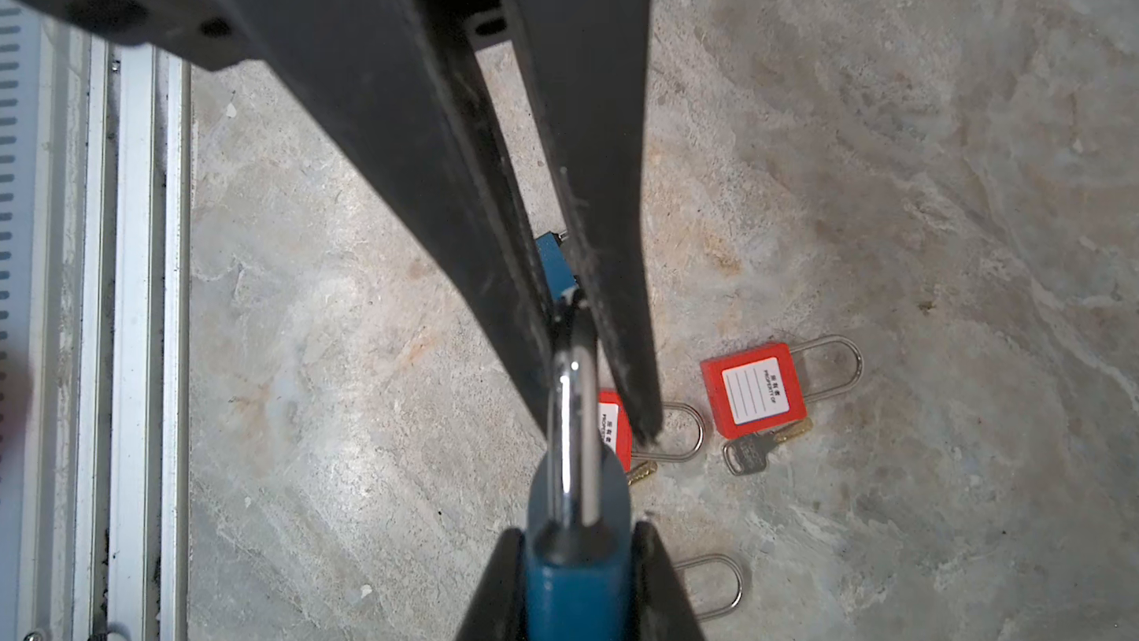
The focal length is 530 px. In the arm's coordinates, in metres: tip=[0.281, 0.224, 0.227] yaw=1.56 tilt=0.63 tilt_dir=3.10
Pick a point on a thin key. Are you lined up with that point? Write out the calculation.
Thin key: pixel (745, 452)
Going straight down, the gripper lands at: (549, 411)
Error right in the picture ≈ 0.111 m
Error up in the picture ≈ -0.022 m
Picture right, in the arm's axes = (cos(yaw), sin(yaw)) = (cos(1.56), sin(1.56)) = (0.011, 1.000)
Picture up, in the arm's axes = (-sin(yaw), cos(yaw)) = (-1.000, 0.011)
Move = error right × picture right + error up × picture up = 0.111 × (0.011, 1.000) + (-0.022) × (-1.000, 0.011) = (0.023, 0.111) m
Target = tip + move = (0.281, 0.224) + (0.023, 0.111) = (0.304, 0.335) m
Distance to move = √(0.023² + 0.111²) = 0.113 m
Lined up (within 0.02 m)? 0.113 ≥ 0.02, so no
